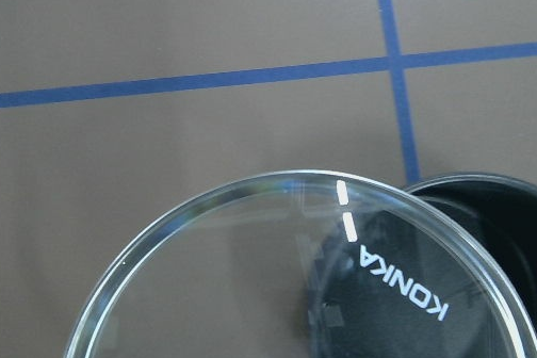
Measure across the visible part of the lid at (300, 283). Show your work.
Physical span ≈ 16.6 cm
Edges: (99, 283), (509, 283)
Span in the image = 509 − 99 = 410 px
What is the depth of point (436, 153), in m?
0.35
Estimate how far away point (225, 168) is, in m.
0.34
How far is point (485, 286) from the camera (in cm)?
20.1
